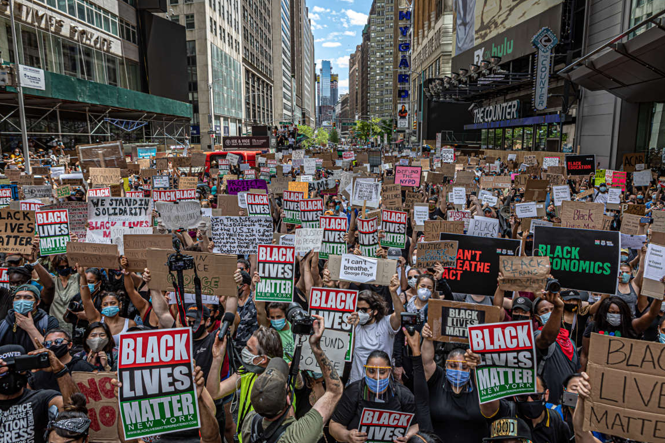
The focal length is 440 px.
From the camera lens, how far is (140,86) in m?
46.5

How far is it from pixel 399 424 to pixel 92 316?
154 inches

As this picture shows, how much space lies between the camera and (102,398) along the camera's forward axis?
3.50m

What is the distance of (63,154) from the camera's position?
91.5ft

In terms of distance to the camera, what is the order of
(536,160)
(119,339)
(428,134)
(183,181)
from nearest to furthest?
(119,339), (183,181), (536,160), (428,134)

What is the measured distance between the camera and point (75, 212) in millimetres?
7807

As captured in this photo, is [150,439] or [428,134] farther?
[428,134]

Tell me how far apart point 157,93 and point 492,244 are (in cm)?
4900

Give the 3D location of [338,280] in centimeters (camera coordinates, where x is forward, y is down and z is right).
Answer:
(577, 78, 8)

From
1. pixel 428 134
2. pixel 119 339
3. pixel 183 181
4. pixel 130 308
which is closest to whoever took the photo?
pixel 119 339

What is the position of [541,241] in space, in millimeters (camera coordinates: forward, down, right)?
(5721, 265, 2749)

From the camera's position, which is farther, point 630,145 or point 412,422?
point 630,145

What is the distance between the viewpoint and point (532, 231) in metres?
8.31

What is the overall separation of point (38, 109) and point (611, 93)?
120 feet

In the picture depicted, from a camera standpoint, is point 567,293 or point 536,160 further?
point 536,160

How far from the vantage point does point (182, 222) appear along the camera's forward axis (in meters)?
8.36

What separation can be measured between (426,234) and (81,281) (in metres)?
4.98

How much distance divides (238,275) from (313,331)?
2.22m

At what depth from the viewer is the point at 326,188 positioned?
14.6 m

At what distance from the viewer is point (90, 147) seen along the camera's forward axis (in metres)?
19.2

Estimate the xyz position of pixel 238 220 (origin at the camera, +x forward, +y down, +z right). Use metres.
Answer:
(6.96, -0.02, -1.50)

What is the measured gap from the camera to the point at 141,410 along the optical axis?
3203mm

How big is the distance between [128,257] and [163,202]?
2.84 metres
